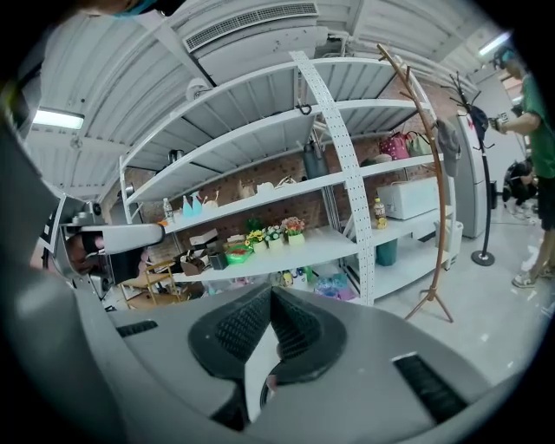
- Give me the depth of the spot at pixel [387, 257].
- 92.0 centimeters.
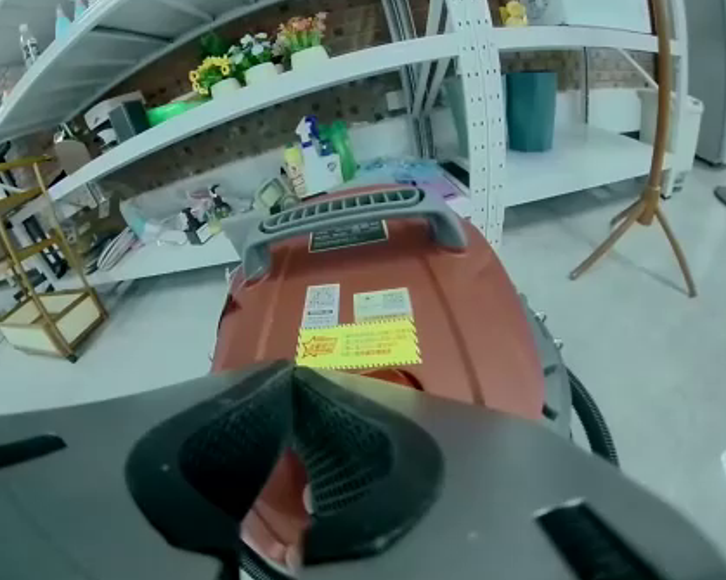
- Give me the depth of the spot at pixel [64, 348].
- 64.1 centimeters.
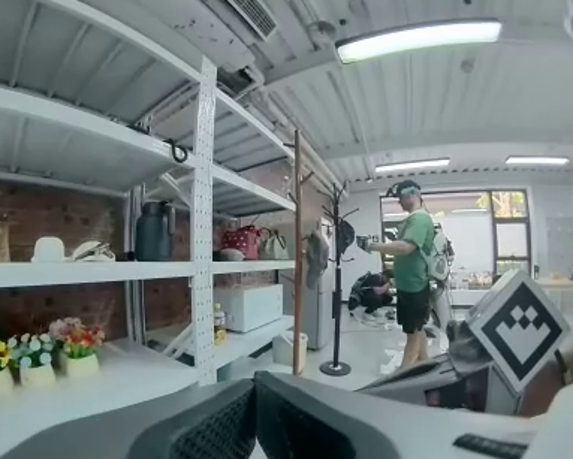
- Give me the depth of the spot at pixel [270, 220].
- 279.4 centimeters.
